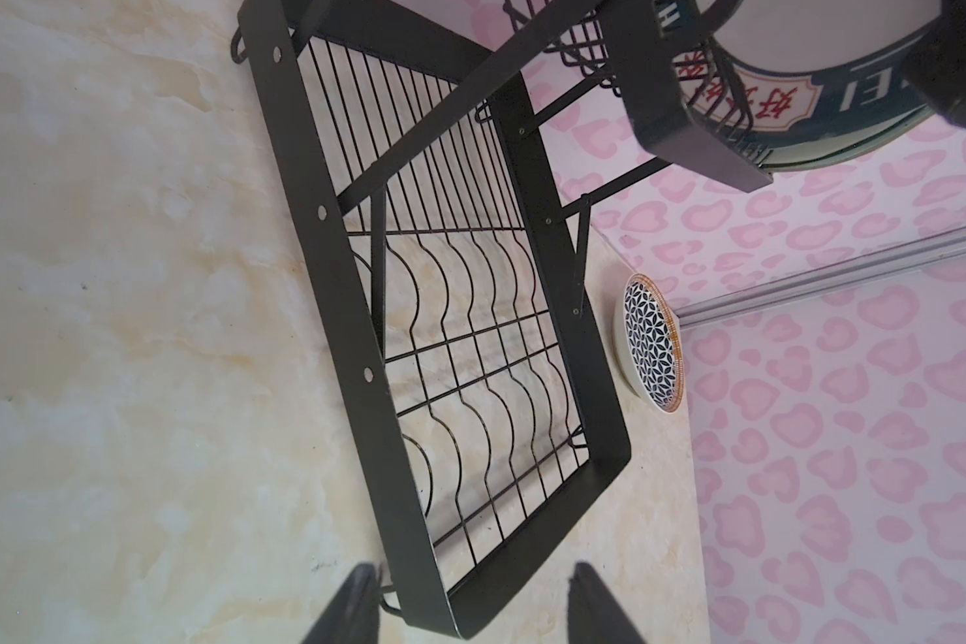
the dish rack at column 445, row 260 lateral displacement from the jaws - left by 2.5 cm
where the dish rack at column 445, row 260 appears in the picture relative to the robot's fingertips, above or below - above
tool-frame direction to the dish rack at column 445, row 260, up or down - down
